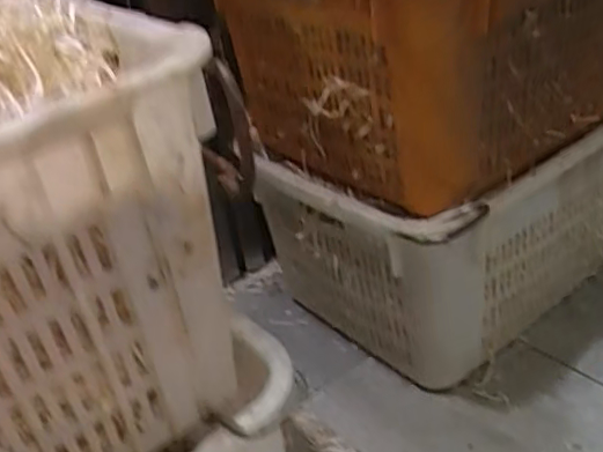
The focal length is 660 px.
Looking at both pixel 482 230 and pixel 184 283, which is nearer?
pixel 184 283

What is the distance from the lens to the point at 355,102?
753mm

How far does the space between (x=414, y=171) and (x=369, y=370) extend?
0.335 meters

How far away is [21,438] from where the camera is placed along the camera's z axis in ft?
1.381

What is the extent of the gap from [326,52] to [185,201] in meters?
0.384

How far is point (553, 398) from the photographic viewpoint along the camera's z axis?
2.834 feet

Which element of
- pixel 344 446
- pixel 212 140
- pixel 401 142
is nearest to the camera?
pixel 212 140

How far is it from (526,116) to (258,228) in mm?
520

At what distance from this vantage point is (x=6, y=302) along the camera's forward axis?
1.245 ft

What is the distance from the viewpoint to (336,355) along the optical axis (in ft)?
3.273

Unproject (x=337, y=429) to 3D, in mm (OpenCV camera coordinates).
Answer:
(48, 270, 878)

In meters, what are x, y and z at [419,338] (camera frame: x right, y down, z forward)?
(0.153, 0.145, 0.854)

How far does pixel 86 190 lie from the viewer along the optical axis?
1.199ft

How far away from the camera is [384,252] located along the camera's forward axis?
2.568ft

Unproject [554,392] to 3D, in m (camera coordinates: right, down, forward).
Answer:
(0.338, 0.222, 0.873)

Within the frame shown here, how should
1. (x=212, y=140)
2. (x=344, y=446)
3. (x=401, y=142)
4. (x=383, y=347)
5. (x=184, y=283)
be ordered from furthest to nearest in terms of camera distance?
(x=383, y=347) → (x=344, y=446) → (x=401, y=142) → (x=212, y=140) → (x=184, y=283)

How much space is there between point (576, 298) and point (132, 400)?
2.539 feet

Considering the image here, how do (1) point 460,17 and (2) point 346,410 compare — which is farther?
(2) point 346,410

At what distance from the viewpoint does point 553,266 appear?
3.026ft

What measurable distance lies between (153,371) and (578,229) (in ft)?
2.239

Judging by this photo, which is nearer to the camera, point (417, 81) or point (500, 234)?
point (417, 81)

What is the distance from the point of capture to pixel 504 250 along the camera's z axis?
0.823 meters

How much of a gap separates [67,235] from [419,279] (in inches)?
18.91
